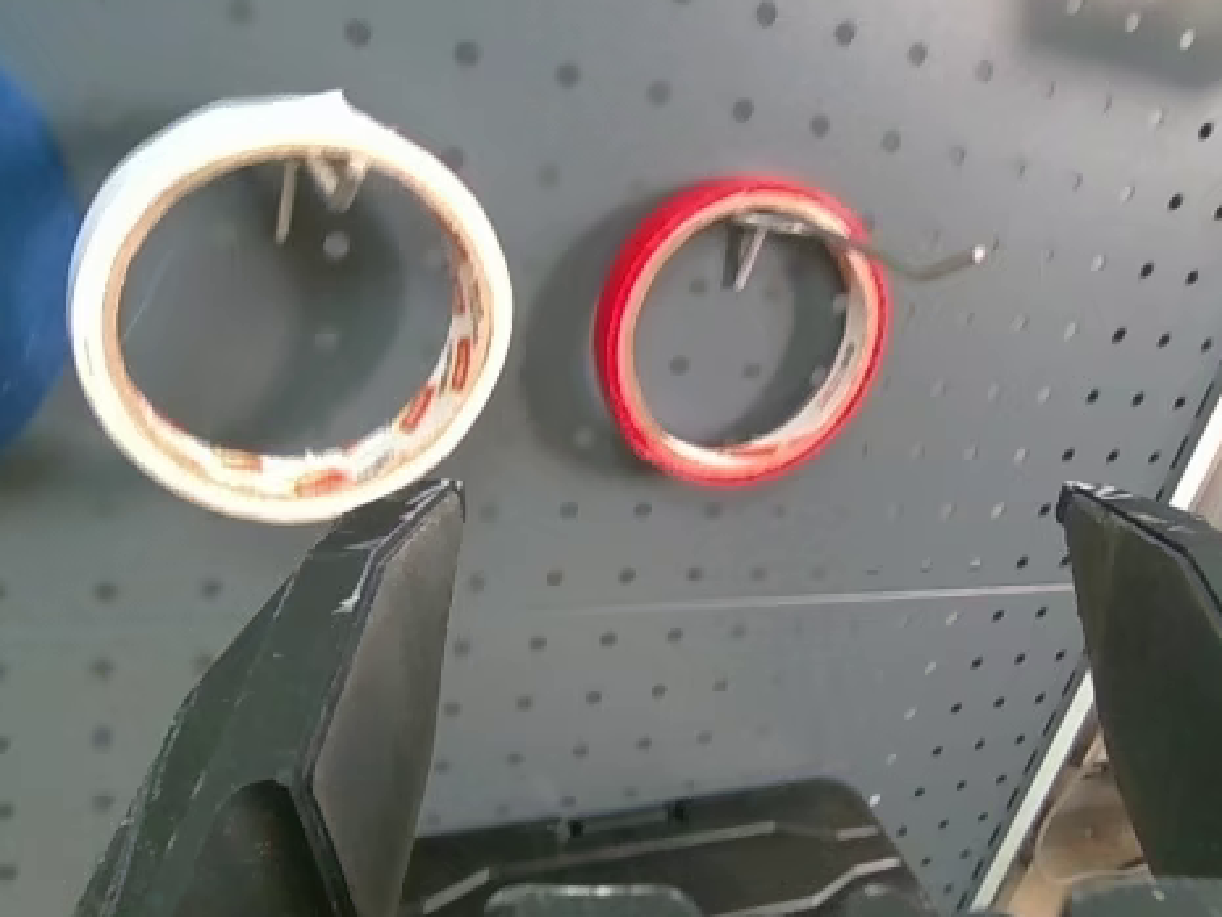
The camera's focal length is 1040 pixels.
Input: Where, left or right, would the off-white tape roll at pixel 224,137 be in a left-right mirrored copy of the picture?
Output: right
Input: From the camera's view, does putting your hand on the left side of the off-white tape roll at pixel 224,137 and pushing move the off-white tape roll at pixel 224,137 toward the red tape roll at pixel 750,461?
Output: yes
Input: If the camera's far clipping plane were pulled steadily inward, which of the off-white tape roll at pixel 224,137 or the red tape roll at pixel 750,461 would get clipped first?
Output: the red tape roll
